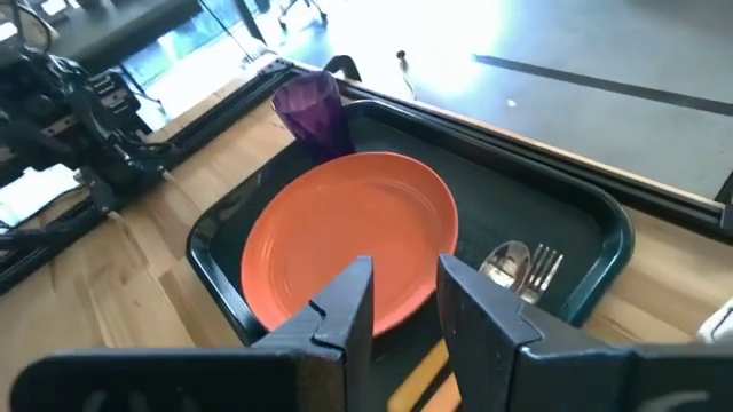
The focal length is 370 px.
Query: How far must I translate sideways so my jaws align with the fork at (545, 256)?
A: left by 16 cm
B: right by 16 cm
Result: B
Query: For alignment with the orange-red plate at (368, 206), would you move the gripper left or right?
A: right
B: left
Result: B
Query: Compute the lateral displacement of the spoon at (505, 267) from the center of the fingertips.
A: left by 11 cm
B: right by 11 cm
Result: B
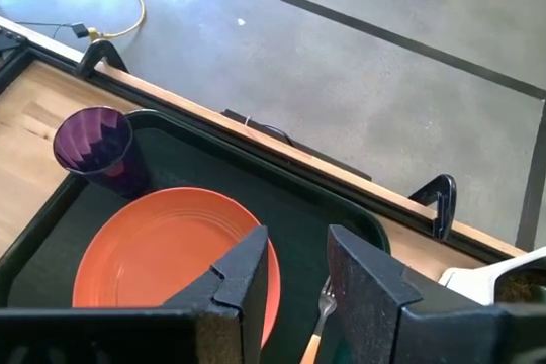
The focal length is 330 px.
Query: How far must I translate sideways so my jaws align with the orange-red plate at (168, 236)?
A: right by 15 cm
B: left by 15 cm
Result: B
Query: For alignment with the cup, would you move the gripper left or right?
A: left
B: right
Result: A
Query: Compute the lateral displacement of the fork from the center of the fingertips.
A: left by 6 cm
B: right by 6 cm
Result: B
